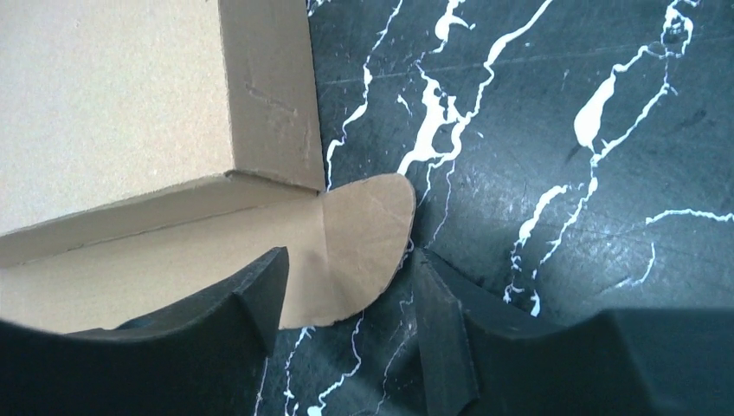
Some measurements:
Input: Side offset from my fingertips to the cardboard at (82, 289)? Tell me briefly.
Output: Approximately 0.166 m to the left.
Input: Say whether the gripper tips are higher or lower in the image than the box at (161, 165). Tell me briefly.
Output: In the image, the gripper tips appear lower than the box at (161, 165).
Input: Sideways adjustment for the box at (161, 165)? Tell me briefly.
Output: About 0.062 m to the left, I think.
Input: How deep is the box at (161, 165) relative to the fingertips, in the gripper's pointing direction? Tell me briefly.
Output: 0.012 m from the fingertips.
